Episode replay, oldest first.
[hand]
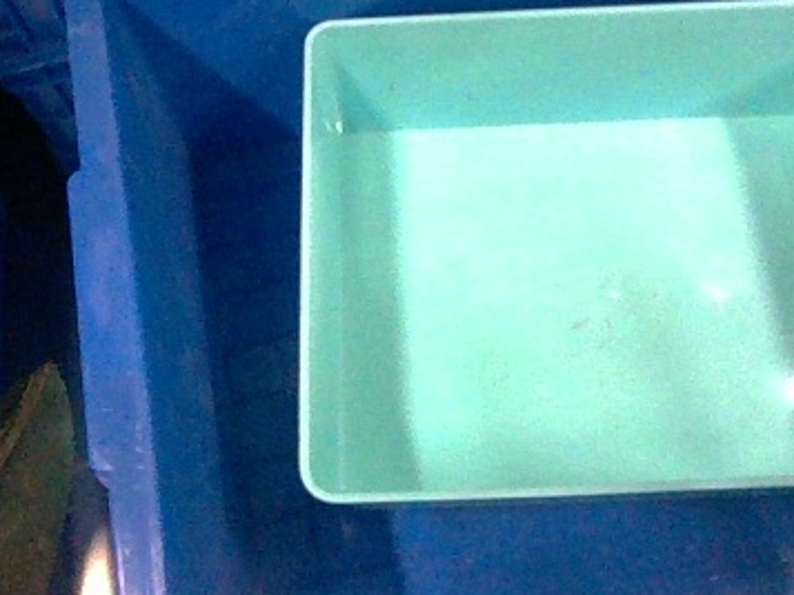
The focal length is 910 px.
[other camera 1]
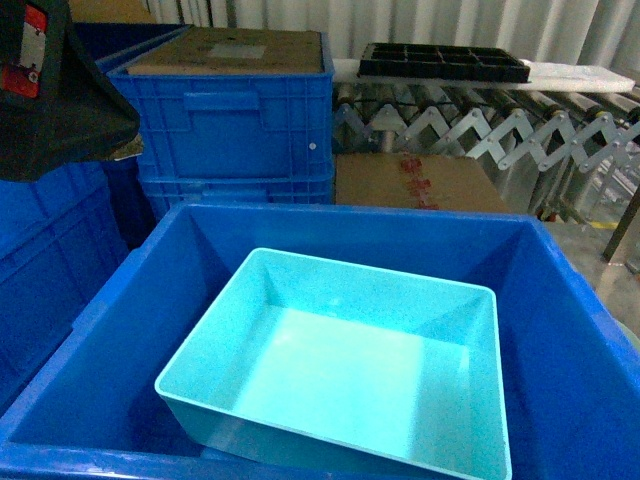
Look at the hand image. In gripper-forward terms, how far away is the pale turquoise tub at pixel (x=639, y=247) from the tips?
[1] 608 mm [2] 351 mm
[2] 351 mm
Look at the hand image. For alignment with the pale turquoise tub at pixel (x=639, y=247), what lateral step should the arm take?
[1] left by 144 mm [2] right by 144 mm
[2] right by 144 mm
